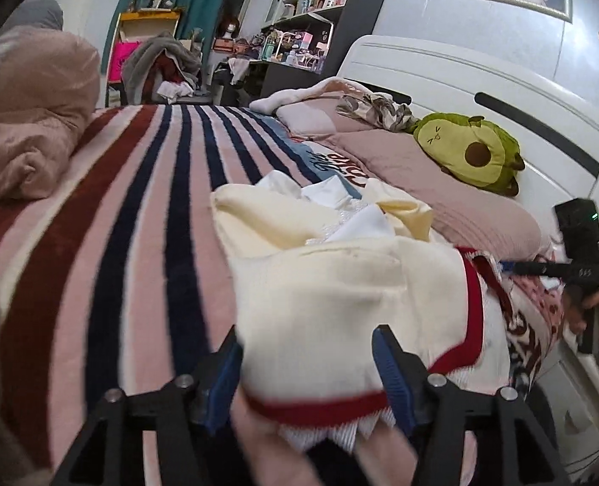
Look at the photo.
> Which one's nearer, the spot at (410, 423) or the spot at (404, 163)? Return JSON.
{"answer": "spot at (410, 423)"}
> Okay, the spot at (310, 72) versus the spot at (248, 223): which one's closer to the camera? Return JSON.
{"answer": "spot at (248, 223)"}
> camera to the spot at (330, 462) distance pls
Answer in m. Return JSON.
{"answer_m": 0.117}
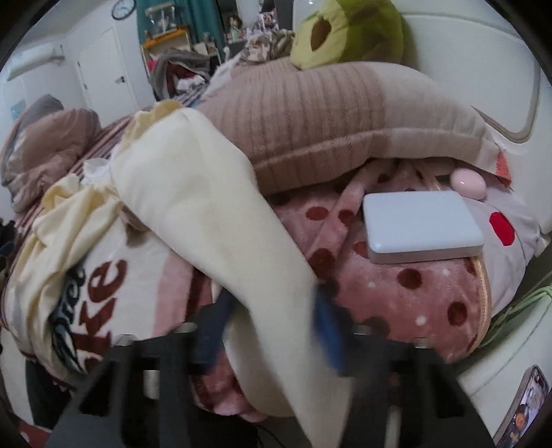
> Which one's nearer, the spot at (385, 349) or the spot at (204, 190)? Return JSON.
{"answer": "spot at (385, 349)"}
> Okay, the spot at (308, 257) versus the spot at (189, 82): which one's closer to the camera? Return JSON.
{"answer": "spot at (308, 257)"}
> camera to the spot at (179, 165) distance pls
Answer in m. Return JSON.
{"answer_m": 0.155}
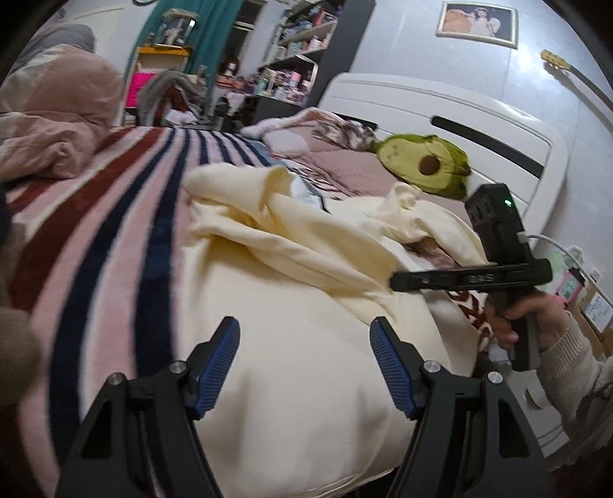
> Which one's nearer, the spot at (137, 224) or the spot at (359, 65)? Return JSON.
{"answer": "spot at (137, 224)"}
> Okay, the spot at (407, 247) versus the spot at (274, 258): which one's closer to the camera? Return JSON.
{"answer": "spot at (274, 258)"}
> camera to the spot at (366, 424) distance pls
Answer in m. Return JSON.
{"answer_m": 0.132}
